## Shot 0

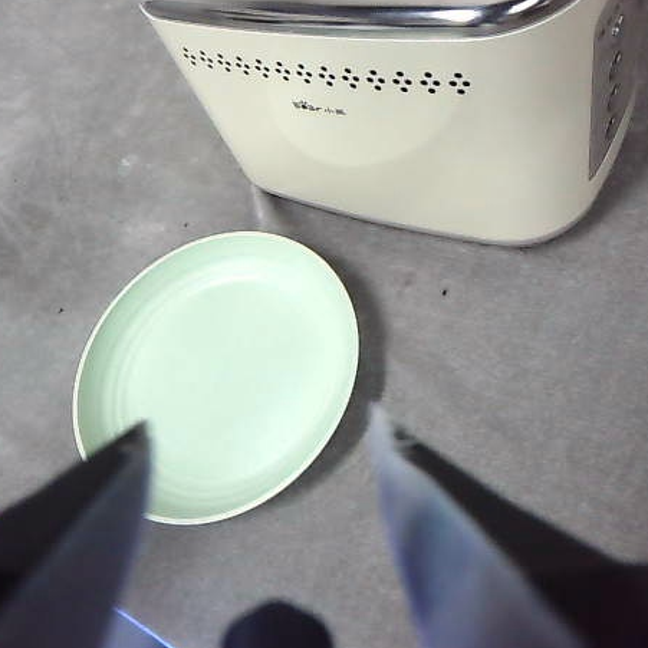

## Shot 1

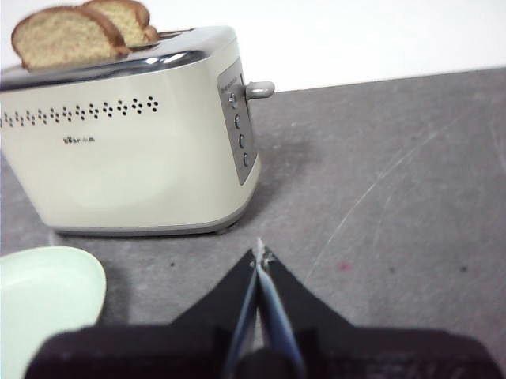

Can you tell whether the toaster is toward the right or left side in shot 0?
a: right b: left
a
